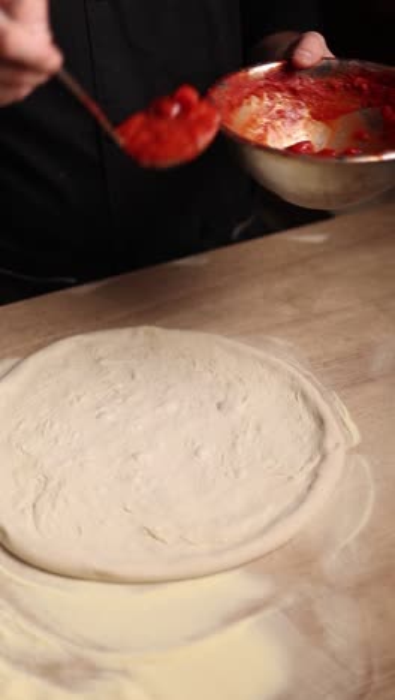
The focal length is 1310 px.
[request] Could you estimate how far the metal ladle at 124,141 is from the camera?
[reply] Maybe 1.203 metres.
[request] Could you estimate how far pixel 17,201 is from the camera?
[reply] Maybe 1.563 metres.
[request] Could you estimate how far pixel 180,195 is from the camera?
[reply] Maybe 1.639 metres.
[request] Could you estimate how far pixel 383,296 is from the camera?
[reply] Maybe 1.528 metres.
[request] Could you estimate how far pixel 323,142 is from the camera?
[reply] Maybe 1.438 metres.
